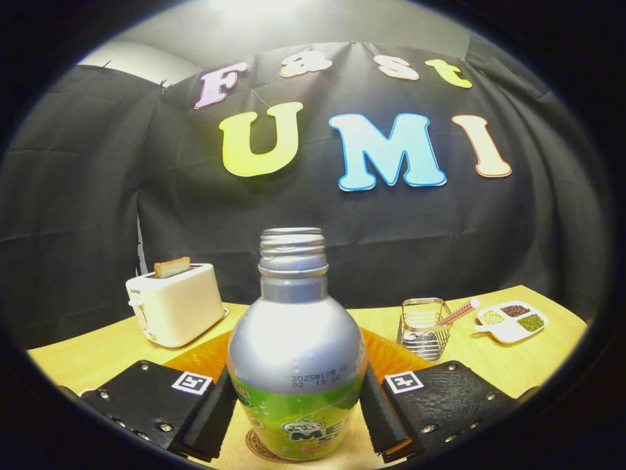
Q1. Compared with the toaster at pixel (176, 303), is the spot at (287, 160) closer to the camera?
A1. No.

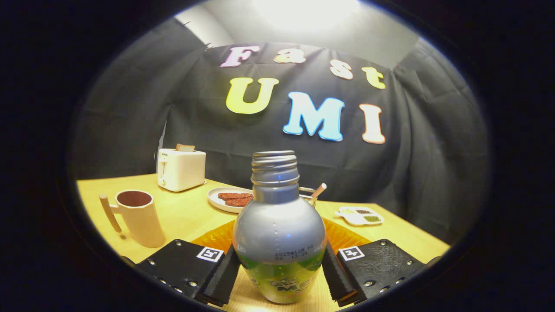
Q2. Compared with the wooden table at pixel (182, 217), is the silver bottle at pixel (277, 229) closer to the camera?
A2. Yes.

